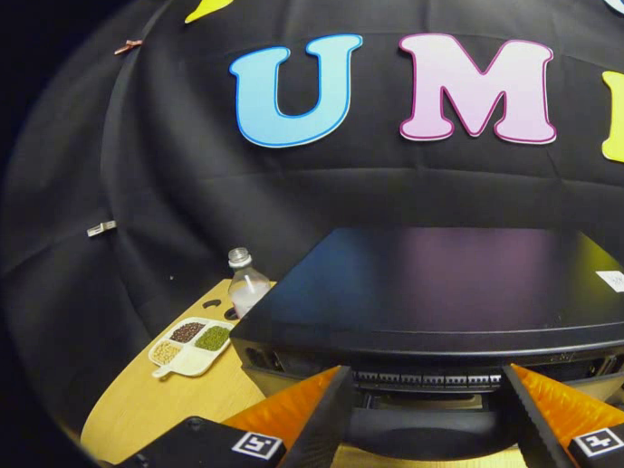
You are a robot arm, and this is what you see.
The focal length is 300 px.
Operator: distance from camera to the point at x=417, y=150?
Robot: 592 mm
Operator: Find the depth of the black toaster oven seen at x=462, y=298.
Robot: 169 mm
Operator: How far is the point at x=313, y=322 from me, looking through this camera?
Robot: 178 mm
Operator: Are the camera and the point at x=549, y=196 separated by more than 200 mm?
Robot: Yes
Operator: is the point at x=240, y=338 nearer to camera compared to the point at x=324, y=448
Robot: No
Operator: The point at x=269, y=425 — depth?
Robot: 89 mm
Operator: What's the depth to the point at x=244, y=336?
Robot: 177 mm
